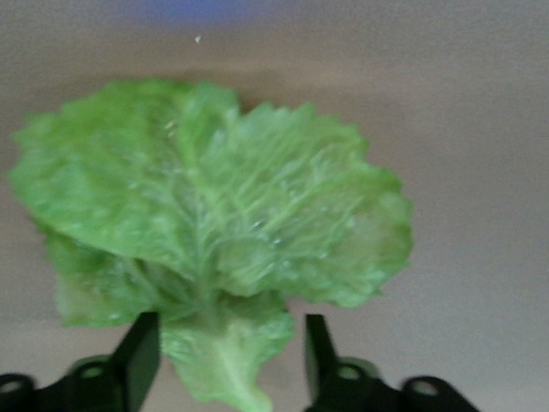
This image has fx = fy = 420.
(1) The lettuce at 199,212 sideways from the fingers: how far, in mm?
Solution: Left: 7 mm
(2) For the lettuce at 199,212, give the up-or-down offset from the gripper's boresight in the wrist image.
A. up: 57 mm B. down: 57 mm
Solution: A
